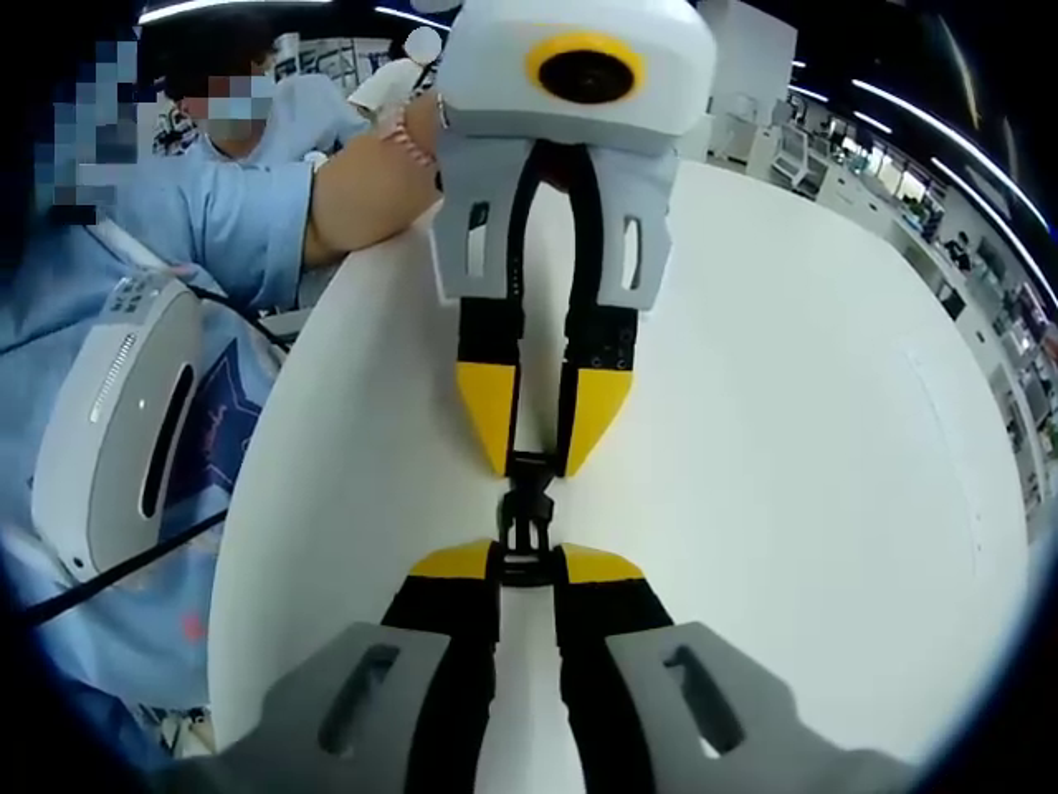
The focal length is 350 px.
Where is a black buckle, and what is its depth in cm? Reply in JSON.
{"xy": [526, 508], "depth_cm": 13.1}
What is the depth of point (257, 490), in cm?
13.2
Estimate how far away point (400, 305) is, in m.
0.21
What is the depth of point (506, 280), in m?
0.11
